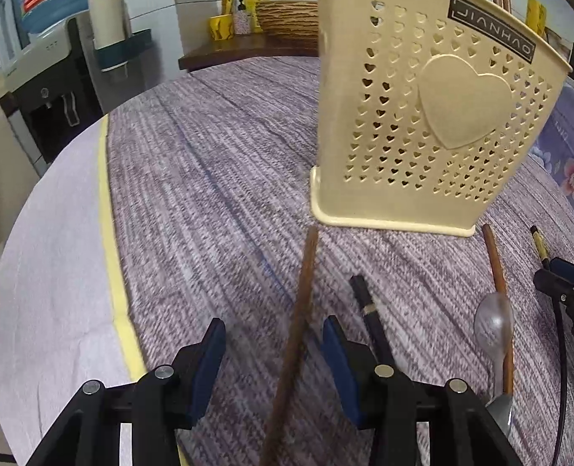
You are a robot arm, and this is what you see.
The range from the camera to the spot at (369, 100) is 9.8 centimeters.
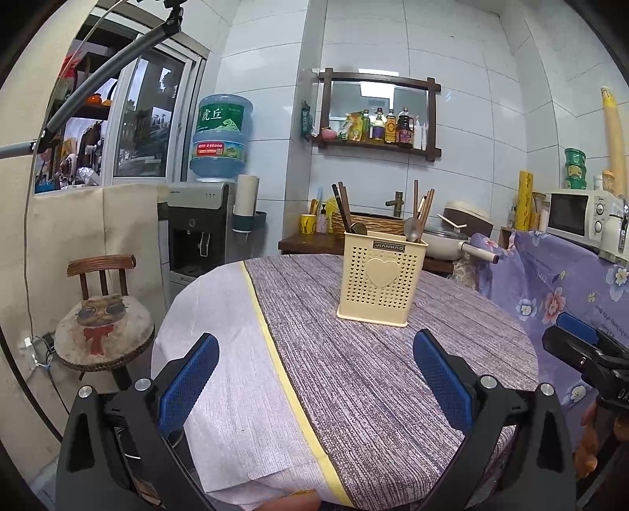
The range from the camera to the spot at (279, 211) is 110.2 centimeters.
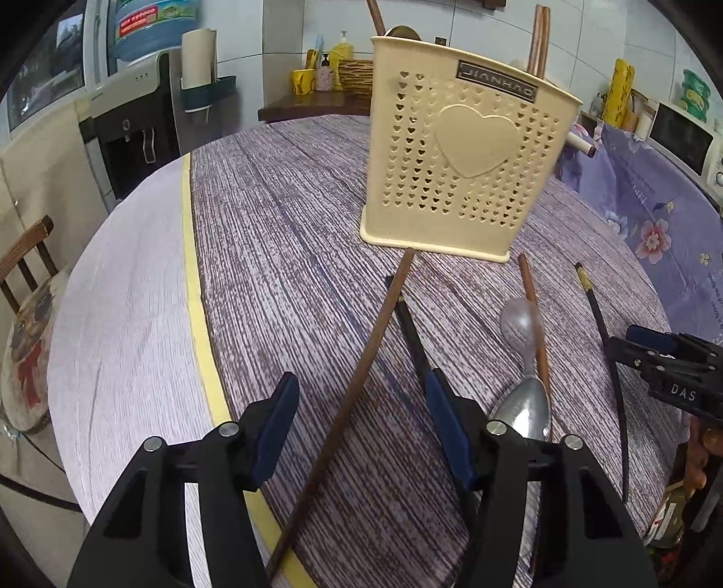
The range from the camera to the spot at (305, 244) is 20.7 centimeters.
